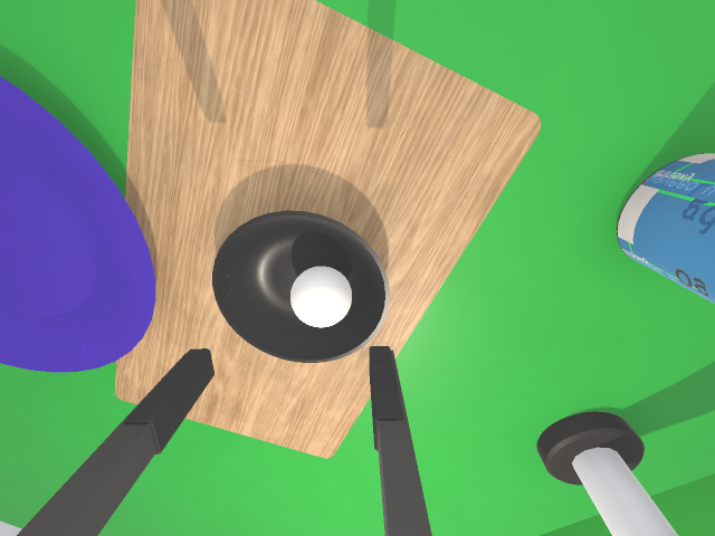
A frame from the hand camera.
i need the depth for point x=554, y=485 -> 34.7cm.
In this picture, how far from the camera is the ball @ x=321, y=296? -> 18.9cm.
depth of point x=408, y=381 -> 28.1cm.
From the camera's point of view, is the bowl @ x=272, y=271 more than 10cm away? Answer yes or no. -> Yes.
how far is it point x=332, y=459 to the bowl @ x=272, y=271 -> 24.6cm.
